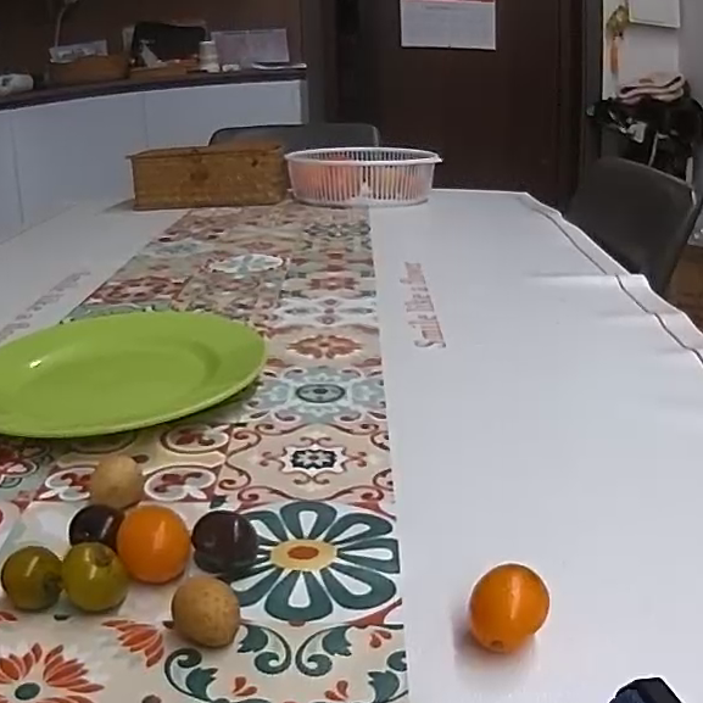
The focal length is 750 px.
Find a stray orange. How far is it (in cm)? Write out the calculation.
Pixel: (513, 601)
Opposite edges: (475, 637), (537, 575)
Apparent span = √((537 - 475)² + (637 - 575)²) = 88 px
Actual span ≈ 3.3 cm
Depth = focal length · actual span / apparent span = 750 · 3.3 / 88 = 28.1 cm
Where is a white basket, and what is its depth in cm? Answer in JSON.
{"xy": [330, 178], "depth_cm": 115.6}
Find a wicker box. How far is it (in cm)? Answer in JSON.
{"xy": [241, 172], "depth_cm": 118.2}
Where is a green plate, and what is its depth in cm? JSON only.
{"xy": [113, 370], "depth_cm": 53.9}
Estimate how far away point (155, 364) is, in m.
0.541
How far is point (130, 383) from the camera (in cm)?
51.7
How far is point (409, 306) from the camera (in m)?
0.664
